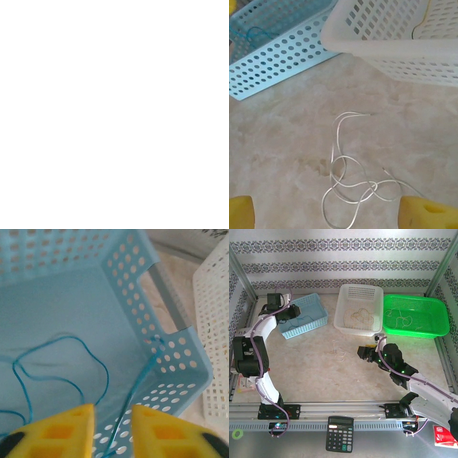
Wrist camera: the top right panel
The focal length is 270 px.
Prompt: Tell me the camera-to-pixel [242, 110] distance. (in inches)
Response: 19.4

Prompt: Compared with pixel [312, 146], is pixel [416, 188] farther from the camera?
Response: No.

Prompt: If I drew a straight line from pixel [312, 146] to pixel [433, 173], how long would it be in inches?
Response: 6.2

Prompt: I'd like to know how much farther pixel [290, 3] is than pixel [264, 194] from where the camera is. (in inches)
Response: 8.2

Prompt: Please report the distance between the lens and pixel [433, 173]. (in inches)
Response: 9.8

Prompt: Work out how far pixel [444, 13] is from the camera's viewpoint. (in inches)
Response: 13.4

